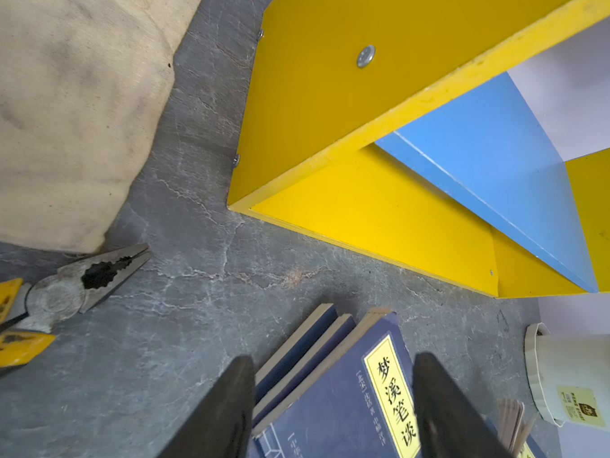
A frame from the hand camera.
Input: Looking at the frame, which way is the label at x=382, y=362 from the cream glove at x=40, y=27, up or down?
Output: Down
Input: To end up at the navy book at x=343, y=424, should the cream glove at x=40, y=27 be nudged left or right?
Output: Right
Input: Should the robot move its gripper left or right to get away from the label at x=382, y=362?
Output: Left
Input: To narrow the gap to the navy book at x=343, y=424, which vertical direction should the gripper move in the picture?
Output: Down
Input: gripper goes 8cm forward, fingertips past the navy book at x=343, y=424?
Output: Yes
